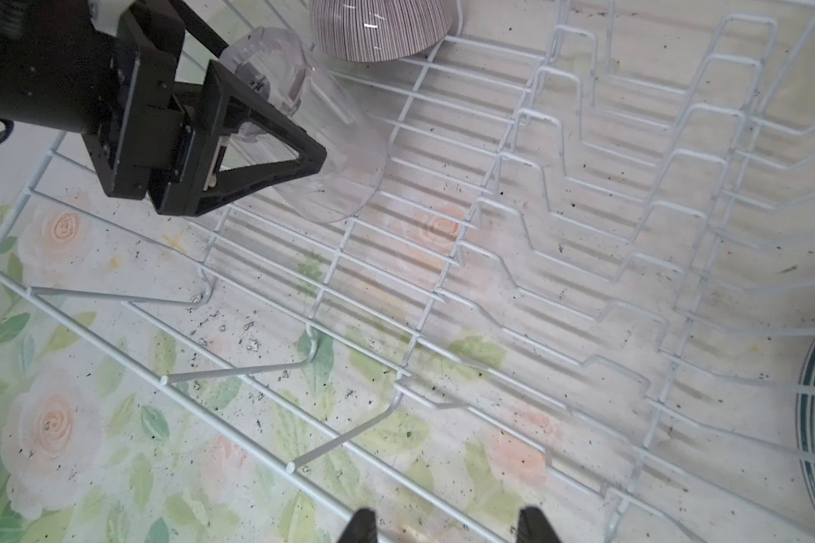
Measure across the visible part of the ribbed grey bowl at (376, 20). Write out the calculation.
True size: about 9.6 cm
Edges: (312, 23), (443, 0)
Size in the image = sqrt((443 - 312)^2 + (23 - 0)^2) = 133 px
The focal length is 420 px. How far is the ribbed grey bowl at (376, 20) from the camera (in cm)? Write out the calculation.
Depth = focal length * true size / size in the image = 420 * 9.6 / 133 = 30.3 cm
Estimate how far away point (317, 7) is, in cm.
30.0
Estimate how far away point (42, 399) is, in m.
0.368
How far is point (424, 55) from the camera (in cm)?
35.4
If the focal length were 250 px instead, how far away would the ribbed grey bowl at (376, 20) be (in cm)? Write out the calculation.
Depth = focal length * true size / size in the image = 250 * 9.6 / 133 = 18.0 cm
